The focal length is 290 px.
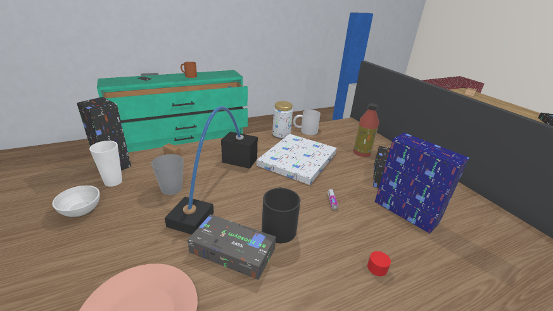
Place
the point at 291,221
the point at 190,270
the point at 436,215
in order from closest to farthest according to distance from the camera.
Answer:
the point at 190,270, the point at 291,221, the point at 436,215

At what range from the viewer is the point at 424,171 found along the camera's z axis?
68.5 centimetres

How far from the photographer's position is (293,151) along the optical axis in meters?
0.993

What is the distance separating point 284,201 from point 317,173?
0.234 m

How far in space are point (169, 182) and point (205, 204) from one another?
0.416 ft

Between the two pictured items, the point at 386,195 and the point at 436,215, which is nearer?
the point at 436,215

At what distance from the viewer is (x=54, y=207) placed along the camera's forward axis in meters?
0.670

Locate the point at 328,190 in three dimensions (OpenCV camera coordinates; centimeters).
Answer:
(14.6, 9.8, 82.9)

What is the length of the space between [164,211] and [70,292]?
0.247 meters

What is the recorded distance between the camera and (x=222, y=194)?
81.0cm

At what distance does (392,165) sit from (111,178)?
0.743 m

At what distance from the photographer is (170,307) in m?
0.520

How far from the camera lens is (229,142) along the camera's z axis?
2.955 ft

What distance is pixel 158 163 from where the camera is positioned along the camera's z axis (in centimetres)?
79.1

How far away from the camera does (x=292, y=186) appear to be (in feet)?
2.818

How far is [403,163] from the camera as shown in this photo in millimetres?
718

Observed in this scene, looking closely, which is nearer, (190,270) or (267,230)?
(190,270)

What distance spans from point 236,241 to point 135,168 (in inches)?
18.42

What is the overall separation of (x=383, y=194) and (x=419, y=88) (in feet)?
1.438

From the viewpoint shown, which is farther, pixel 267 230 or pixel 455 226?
pixel 455 226

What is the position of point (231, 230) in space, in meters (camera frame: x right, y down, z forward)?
(-0.098, 0.163, 0.640)

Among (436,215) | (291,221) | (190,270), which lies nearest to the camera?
(190,270)

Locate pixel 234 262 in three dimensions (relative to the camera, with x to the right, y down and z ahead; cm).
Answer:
(-8.4, 21.4, 58.5)
